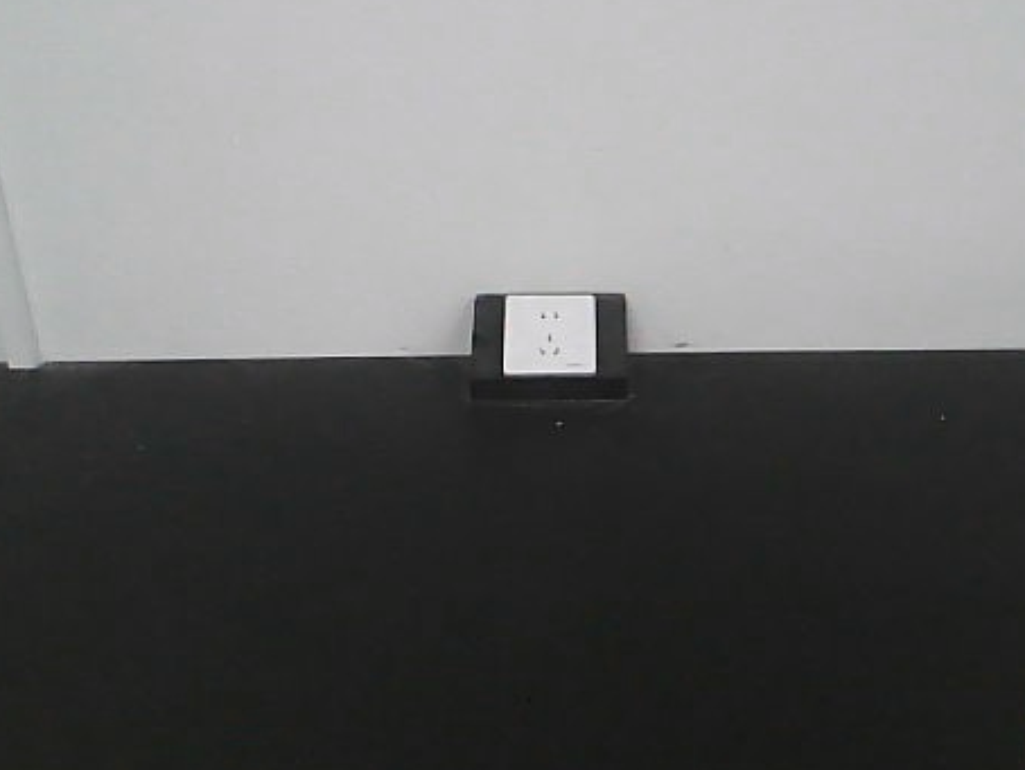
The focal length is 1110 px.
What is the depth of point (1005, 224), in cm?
107.8
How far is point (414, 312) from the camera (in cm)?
109.1
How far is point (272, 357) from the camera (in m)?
1.098
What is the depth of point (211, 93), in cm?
99.6
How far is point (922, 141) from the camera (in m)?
1.033
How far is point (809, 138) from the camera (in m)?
1.027
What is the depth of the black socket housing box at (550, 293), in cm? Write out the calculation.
Physical size ≈ 14.5 cm
Edges: (475, 294), (624, 292)
Size in pixels = √((624 − 475)² + (294 − 292)²) = 149 px
Depth = focal length × physical size / size in pixels = 1110 × 14.5 / 149 = 108.0 cm
